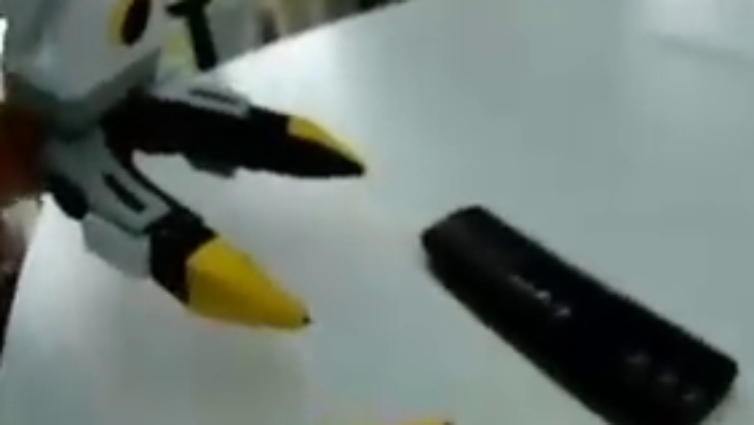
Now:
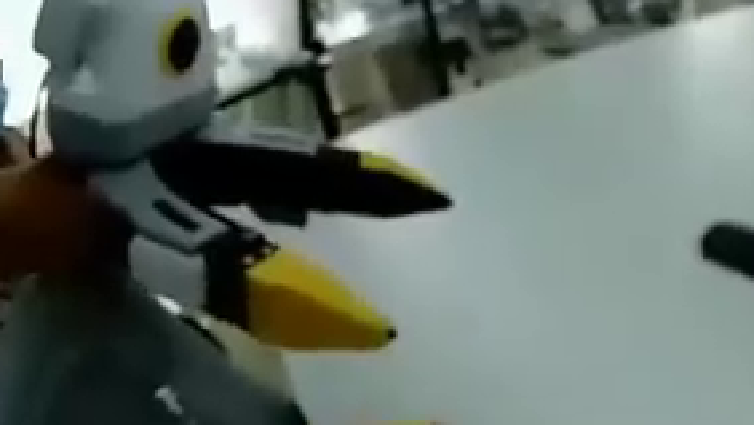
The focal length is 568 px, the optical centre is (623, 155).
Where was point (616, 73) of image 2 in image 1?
[492, 2]
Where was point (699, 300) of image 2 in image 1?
[389, 330]
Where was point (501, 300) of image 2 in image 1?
hidden
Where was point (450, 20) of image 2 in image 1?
out of view
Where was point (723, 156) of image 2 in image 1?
[550, 105]
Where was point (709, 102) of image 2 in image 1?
[574, 36]
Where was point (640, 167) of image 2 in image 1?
[439, 115]
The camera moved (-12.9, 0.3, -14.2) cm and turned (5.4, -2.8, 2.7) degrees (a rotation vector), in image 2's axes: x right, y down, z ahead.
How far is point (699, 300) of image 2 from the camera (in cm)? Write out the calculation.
Same point in image 1: (389, 330)
Lens distortion: too large to triangulate
Depth by eye ≈ 34.7 cm
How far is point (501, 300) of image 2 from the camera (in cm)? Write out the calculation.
Same point in image 1: hidden, so can't triangulate
Depth by eye ≈ 36.9 cm
